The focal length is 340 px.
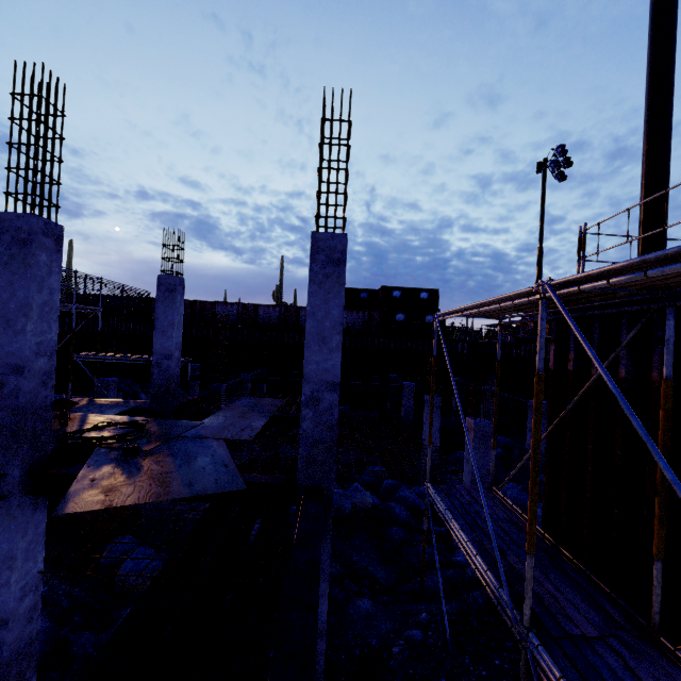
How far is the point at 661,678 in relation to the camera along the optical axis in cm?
341

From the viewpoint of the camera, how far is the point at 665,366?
393 centimetres

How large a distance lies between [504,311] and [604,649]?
4.99 metres

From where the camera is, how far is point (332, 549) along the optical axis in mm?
9773

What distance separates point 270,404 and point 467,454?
679 cm

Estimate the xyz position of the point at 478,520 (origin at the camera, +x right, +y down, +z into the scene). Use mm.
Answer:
(2561, 3352, 6328)

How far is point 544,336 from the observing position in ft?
12.7

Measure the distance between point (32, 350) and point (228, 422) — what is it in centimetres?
464

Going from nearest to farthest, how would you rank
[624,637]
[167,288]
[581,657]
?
[581,657], [624,637], [167,288]

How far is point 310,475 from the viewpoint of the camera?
552 centimetres

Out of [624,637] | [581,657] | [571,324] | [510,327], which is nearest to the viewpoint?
[571,324]

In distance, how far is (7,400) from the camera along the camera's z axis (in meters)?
5.40

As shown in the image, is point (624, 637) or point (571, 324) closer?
point (571, 324)

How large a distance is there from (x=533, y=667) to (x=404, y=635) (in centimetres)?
330

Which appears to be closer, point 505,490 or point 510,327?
point 505,490

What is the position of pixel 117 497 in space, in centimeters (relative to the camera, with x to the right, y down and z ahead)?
(-313, 220, 478)

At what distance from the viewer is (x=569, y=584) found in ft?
15.6

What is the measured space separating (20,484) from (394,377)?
22.2 metres

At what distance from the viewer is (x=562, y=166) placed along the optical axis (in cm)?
2194

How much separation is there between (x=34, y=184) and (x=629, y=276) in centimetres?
802

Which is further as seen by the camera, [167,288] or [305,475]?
[167,288]

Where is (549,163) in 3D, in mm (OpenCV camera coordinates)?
(12473, -10569, 20312)

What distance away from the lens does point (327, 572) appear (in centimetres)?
551
